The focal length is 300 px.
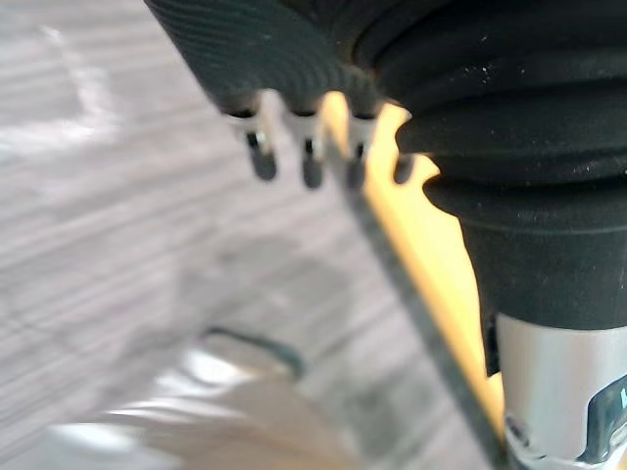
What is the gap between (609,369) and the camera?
0.210 feet

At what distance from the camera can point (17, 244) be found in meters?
0.462

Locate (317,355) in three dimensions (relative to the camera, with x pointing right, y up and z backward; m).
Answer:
(-0.010, -0.214, -0.568)

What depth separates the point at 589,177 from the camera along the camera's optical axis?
0.165 feet

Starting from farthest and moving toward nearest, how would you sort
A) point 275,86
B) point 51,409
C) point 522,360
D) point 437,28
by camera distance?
point 51,409, point 275,86, point 522,360, point 437,28

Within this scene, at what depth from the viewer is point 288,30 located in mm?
70

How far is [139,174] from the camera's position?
545mm

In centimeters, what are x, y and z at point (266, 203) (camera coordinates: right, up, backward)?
(-11.5, 8.3, -60.7)

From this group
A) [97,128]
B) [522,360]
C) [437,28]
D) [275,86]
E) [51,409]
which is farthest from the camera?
[97,128]

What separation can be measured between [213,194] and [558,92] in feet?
1.941

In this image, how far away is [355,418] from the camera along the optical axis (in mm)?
562

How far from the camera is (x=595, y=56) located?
42mm

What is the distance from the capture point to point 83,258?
48.6cm

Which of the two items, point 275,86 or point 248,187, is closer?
point 275,86

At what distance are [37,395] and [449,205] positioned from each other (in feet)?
1.985

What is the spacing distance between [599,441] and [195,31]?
0.141m

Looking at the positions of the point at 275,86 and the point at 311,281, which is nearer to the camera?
the point at 275,86

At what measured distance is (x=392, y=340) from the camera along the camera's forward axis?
625 mm

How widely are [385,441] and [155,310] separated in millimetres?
486

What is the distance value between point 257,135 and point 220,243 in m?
0.459

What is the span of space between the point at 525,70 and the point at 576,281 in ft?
0.137

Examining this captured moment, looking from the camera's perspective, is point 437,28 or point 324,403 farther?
point 324,403

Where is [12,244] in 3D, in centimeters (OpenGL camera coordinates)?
(-48.6, -0.1, -45.9)
